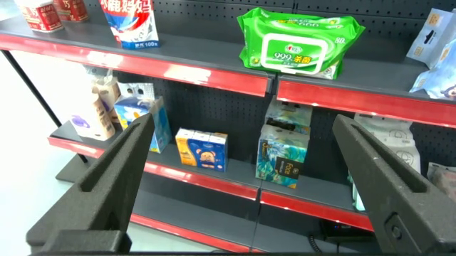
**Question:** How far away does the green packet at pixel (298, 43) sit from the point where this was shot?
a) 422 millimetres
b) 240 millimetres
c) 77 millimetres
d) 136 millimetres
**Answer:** a)

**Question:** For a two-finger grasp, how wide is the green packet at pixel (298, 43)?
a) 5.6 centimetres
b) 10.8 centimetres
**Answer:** b)

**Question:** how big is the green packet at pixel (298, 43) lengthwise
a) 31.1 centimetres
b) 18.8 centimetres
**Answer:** b)

